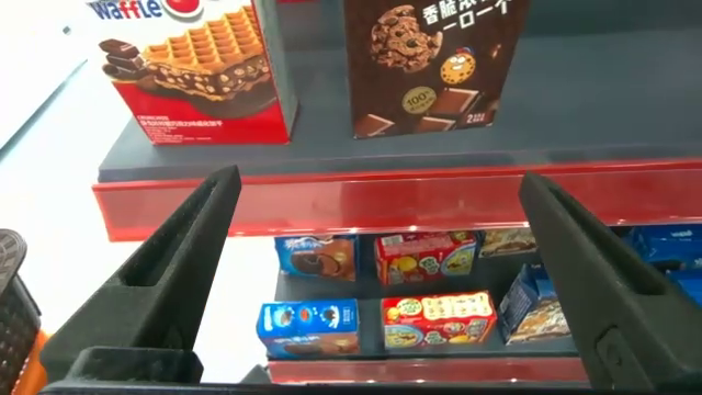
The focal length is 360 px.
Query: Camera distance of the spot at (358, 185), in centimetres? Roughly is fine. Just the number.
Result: 21
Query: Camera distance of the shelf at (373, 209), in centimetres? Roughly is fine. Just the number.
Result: 21
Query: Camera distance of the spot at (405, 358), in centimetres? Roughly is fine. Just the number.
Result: 48
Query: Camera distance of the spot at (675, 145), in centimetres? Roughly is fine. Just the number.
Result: 20
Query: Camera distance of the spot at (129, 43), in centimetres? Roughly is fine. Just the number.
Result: 18
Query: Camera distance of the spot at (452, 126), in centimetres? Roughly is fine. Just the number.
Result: 21
